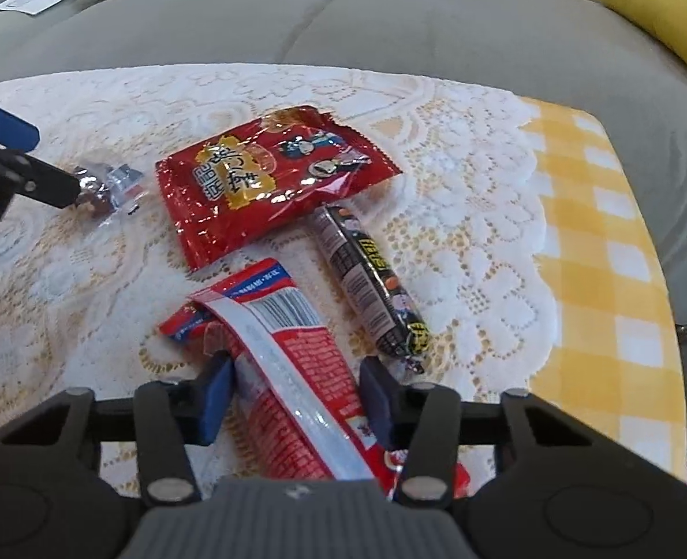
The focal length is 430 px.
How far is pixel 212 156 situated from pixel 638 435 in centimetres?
25.3

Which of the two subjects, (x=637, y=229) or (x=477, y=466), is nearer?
(x=477, y=466)

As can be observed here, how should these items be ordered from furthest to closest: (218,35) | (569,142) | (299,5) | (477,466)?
(299,5) → (218,35) → (569,142) → (477,466)

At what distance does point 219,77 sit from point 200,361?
0.30m

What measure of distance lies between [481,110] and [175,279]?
25.6cm

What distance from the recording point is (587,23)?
0.48 meters

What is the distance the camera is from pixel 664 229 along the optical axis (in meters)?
0.38

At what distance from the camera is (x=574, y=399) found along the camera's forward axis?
15.7 cm

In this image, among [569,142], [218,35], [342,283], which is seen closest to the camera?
[342,283]

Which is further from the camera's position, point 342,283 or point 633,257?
point 633,257

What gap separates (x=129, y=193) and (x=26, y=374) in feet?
0.41

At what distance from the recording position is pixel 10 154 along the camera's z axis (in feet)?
0.42

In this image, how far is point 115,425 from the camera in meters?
0.08

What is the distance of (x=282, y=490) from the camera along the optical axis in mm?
57

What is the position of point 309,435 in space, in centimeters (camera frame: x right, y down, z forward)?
(-0.9, 4.2, 11.2)

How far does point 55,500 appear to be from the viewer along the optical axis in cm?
4.6

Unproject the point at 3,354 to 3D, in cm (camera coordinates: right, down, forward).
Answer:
(-16.9, 4.0, 16.6)

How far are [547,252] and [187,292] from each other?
0.18 m

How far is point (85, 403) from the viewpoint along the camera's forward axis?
0.08m

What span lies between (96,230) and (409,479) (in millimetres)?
232

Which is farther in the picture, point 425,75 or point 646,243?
point 425,75

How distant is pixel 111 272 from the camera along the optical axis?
0.664 feet

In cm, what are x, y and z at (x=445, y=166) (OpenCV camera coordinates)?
(6.4, -7.0, 25.9)
